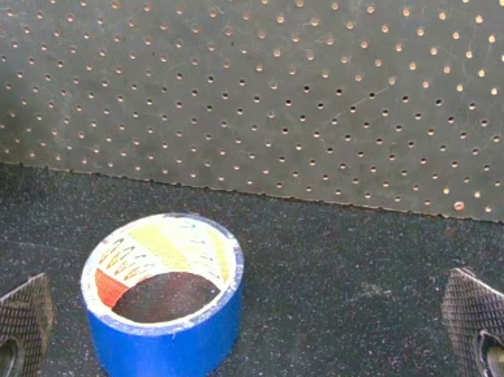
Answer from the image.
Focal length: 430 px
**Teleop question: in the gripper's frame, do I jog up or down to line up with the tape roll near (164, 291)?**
You'd move down.

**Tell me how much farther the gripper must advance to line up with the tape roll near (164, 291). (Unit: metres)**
Approx. 0.133 metres.

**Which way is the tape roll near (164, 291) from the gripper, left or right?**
From what I can see, left.

